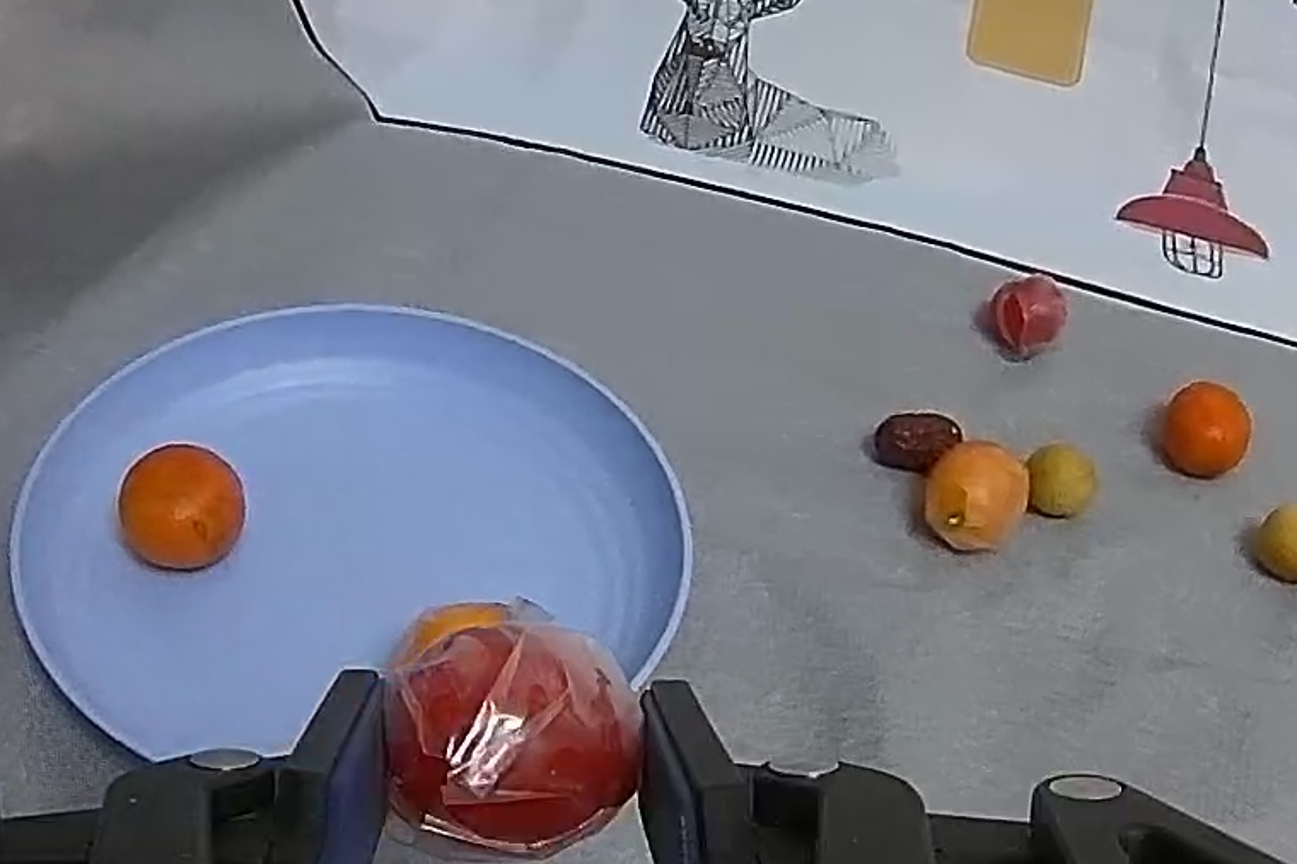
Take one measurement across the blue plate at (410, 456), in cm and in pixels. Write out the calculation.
Physical size: about 20.1 cm
Opposite edges: (12, 583), (663, 456)
Size in pixels = sqrt((663 - 12)^2 + (583 - 456)^2) = 663 px
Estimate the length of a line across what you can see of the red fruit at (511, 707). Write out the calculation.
Physical size: about 2.5 cm
Opposite edges: (507, 623), (520, 852)
Size in pixels = sqrt((520 - 507)^2 + (852 - 623)^2) = 229 px
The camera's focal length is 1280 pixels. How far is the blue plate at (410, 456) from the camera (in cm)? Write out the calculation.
Depth = focal length * physical size / size in pixels = 1280 * 20.1 / 663 = 38.8 cm
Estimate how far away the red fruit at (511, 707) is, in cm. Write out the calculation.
Depth = focal length * physical size / size in pixels = 1280 * 2.5 / 229 = 14.0 cm
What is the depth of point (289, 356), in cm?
43.7
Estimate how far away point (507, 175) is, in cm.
56.6
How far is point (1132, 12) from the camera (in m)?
0.571
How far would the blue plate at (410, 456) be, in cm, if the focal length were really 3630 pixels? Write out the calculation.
Depth = focal length * physical size / size in pixels = 3630 * 20.1 / 663 = 110.0 cm
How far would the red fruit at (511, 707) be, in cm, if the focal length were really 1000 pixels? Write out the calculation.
Depth = focal length * physical size / size in pixels = 1000 * 2.5 / 229 = 10.9 cm
